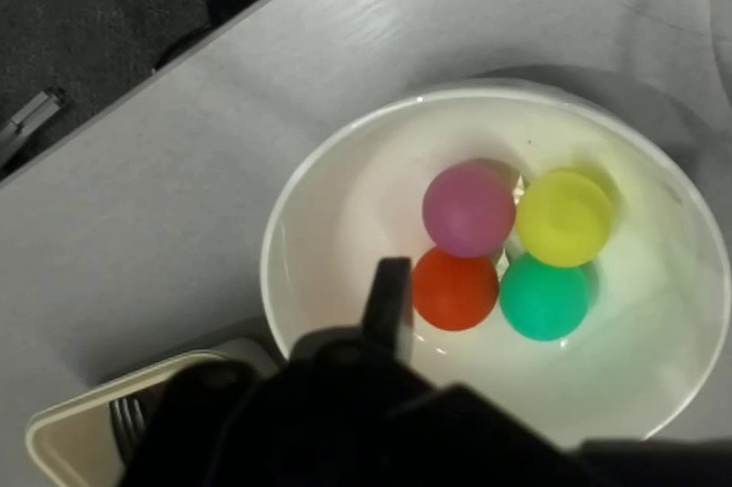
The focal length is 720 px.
- Where should a robot be, right or left of the bowl at (601, 384), to pull it away from the side edge of the picture it's nearest?
- Left
- Where would you grab the green ball at (544, 293), its right or left side, to pull it in toward the middle of the image?
- Left
- If something struck the bowl at (601, 384) on its right as seen in the photo, would the bowl at (601, 384) move toward the middle or the edge of the frame?
- The middle
- For a person standing opposite the camera and facing it, which side of the orange-red ball at (453, 281) is the yellow ball at (566, 205) on from their point of view, left or right?
- Left
